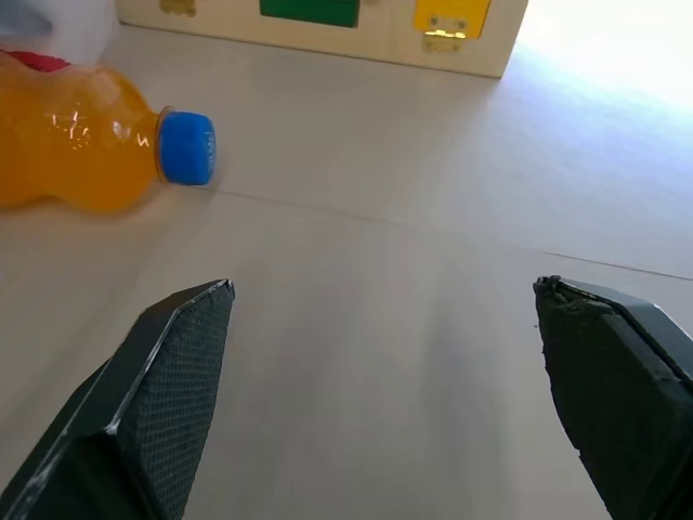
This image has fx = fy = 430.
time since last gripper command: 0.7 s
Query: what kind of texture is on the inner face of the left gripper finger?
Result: a fine grid-like texture
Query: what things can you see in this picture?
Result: a bottle of orange liquid with a blue cap, a pale board with green and yellow panels and metal hardware, and two black gripper fingers over a light surface.
Query: closer to camera: the spot at pixel (653, 143) or the orange bottle at pixel (81, 147)? Answer in a sentence.
Result: Of the spot at pixel (653, 143) and the orange bottle at pixel (81, 147), the lower depth value goes to the orange bottle at pixel (81, 147).
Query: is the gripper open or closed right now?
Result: it's open
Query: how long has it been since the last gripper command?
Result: 0.7 seconds
Query: What is the depth value of the spot at pixel (269, 215) in centimetres? Roughly is fine. Answer in a sentence.
Result: In this image, the depth of the spot at pixel (269, 215) is roughly 19cm.
Query: Give the 3D distance separating the orange bottle at pixel (81, 147) and the spot at pixel (447, 455). Answer in centimetres. Roughly is fine. Answer in a sentence.
Result: As the crow flies, the orange bottle at pixel (81, 147) to the spot at pixel (447, 455) is 17cm.
Query: closest to cam between the spot at pixel (305, 464) and the spot at pixel (116, 126)? Answer in a sentence.
Result: Looking at the spot at pixel (305, 464) and the spot at pixel (116, 126), the camera sits closer to the spot at pixel (305, 464).
